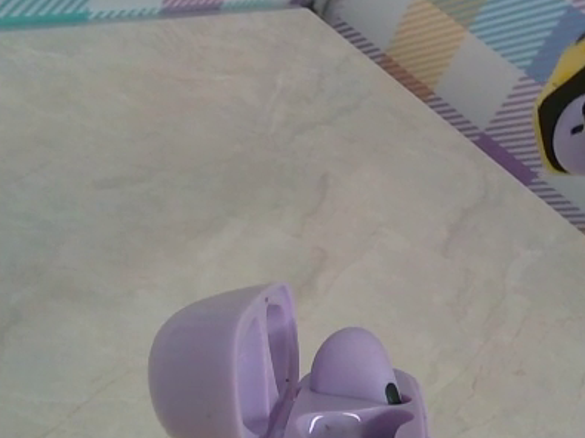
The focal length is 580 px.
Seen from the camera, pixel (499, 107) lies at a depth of 71.9 cm.
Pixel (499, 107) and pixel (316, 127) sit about 28.1 cm from each other.
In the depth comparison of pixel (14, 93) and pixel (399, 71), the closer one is pixel (14, 93).
